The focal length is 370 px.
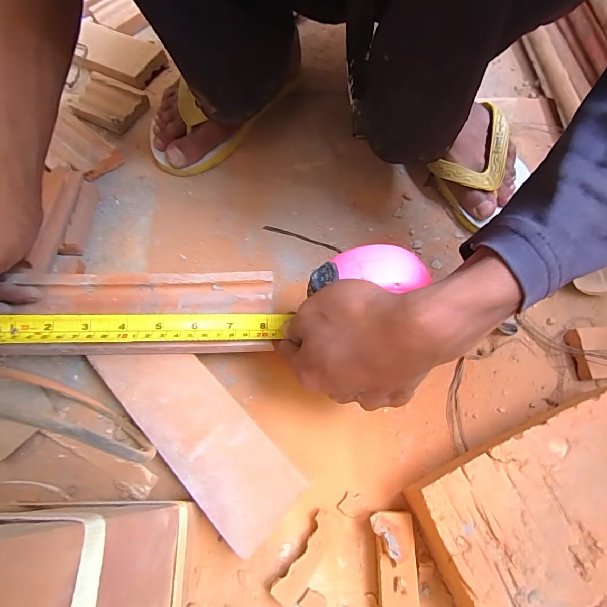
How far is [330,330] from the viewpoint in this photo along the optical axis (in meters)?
0.193

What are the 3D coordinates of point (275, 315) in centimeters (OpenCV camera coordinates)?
(-2.1, 1.0, 28.4)

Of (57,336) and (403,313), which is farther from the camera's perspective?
(57,336)

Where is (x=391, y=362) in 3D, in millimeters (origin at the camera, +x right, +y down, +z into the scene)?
(44, 30, 181)

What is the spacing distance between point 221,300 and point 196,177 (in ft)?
0.633

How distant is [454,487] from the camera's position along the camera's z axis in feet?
0.784

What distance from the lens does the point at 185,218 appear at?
39.3 cm

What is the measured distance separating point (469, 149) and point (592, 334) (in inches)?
8.50

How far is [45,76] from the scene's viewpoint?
11.21 inches

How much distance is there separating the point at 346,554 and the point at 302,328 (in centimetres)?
18.2

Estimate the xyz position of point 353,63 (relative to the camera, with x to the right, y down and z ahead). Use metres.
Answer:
(0.049, -0.231, 0.350)

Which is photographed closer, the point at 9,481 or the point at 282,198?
the point at 9,481

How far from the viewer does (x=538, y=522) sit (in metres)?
0.230

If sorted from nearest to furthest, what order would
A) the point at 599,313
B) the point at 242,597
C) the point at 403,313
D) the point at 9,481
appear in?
the point at 403,313 < the point at 242,597 < the point at 9,481 < the point at 599,313

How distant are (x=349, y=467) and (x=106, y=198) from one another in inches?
14.37

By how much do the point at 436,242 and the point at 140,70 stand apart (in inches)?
16.54

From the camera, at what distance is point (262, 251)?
37.7 cm

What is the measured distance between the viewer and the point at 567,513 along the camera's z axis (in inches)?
9.15

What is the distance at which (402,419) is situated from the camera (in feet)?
1.003

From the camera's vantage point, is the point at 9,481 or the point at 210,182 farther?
the point at 210,182

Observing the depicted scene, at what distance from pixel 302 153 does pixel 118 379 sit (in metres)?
0.311

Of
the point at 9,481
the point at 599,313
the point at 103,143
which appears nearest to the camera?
the point at 9,481

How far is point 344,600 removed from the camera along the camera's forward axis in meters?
0.256
